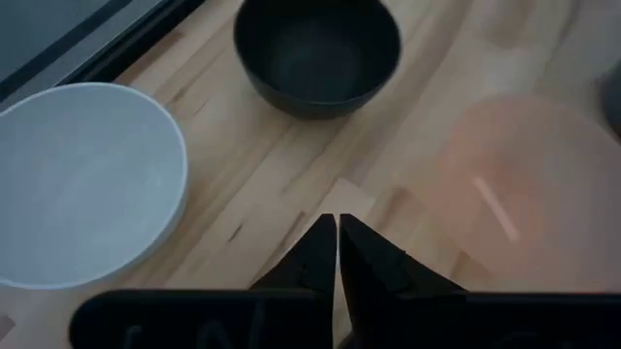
> If you stretched a string from the surface at x=135, y=114 straight to the surface at x=434, y=213, how long would it be? In centimetres, please.
28.2 centimetres
> camera to the surface at x=63, y=114 distance pls
In centimetres, please.
24.6 centimetres
> The surface at x=458, y=144 or the surface at x=135, y=114, which one's closer?
The surface at x=135, y=114
> How far off is the surface at x=434, y=213 from whoever took this picture? In centimetres, please.
30.9 centimetres
> Which has the lower depth value, the surface at x=31, y=109 or the surface at x=500, y=125?
The surface at x=31, y=109
